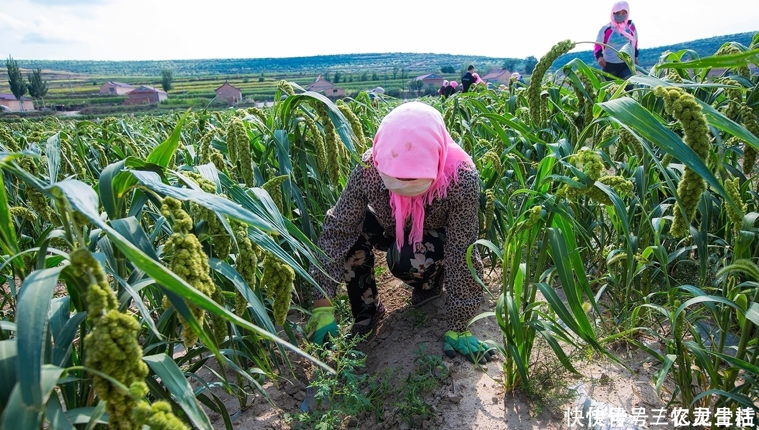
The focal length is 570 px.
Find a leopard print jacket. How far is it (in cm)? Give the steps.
Location: (434, 218)
Opposite edges: (326, 212), (478, 255)
Apparent size = √((478 - 326)² + (255 - 212)²) = 158 px
Real size ≈ 51.0 cm
Depth = focal length × real size / apparent size = 570 × 51.0 / 158 = 184.0 cm
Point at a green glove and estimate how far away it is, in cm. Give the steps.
Location: (467, 347)
Opposite edges: (444, 339), (495, 355)
Apparent size = √((495 - 444)² + (355 - 339)²) = 53 px
Real size ≈ 16.7 cm
Depth = focal length × real size / apparent size = 570 × 16.7 / 53 = 179.6 cm
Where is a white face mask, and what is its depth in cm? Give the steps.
Location: (406, 186)
Opposite edges: (381, 180), (429, 188)
Apparent size = √((429 - 381)² + (188 - 180)²) = 49 px
Real size ≈ 14.4 cm
Depth = focal length × real size / apparent size = 570 × 14.4 / 49 = 167.5 cm
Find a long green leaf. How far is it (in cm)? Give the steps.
Location: (161, 271)
Opposite edges: (54, 185), (331, 371)
Apparent size = √((331 - 54)² + (371 - 185)²) = 334 px
Real size ≈ 47.0 cm
Depth = focal length × real size / apparent size = 570 × 47.0 / 334 = 80.2 cm
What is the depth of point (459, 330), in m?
1.841
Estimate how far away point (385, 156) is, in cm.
168.2
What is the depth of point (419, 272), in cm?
200.2
